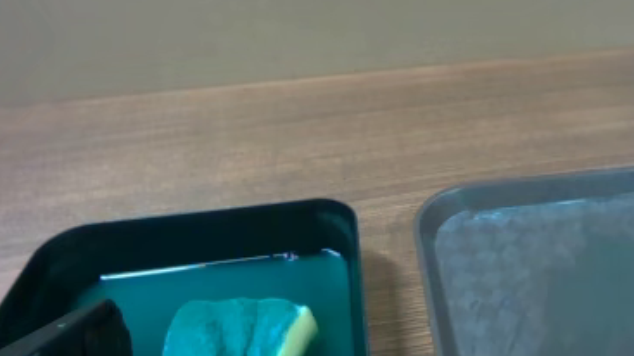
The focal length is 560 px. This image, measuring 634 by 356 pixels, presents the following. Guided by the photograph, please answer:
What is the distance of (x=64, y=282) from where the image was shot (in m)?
0.365

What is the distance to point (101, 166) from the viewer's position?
510 millimetres

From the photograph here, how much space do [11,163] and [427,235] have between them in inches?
14.90

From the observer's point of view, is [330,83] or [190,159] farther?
[330,83]

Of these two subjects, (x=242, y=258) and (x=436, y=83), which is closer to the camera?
(x=242, y=258)

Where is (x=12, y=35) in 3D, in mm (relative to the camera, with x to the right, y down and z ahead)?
(-289, -139, 580)

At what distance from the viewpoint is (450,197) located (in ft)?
1.253

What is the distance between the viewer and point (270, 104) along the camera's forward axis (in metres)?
0.570

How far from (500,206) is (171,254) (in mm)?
218

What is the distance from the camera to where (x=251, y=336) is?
0.285 meters

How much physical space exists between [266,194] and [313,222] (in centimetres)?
9.2

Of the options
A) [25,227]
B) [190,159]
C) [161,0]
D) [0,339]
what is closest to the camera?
[0,339]

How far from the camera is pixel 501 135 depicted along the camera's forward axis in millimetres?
464

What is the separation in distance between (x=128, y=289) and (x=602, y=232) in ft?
0.987

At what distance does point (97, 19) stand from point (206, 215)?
31.1 cm

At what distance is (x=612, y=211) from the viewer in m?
0.360

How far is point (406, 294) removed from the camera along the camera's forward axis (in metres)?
0.335

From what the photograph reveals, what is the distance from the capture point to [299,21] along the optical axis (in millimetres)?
572

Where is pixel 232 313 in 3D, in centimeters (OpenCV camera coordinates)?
(-4.1, 6.7, 29.7)

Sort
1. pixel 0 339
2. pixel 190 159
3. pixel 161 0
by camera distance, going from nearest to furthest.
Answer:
pixel 0 339, pixel 190 159, pixel 161 0

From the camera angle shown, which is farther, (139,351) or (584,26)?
(584,26)

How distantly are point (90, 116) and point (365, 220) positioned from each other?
0.336 metres

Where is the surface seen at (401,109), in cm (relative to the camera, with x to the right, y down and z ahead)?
(8.1, -6.5, 52.5)
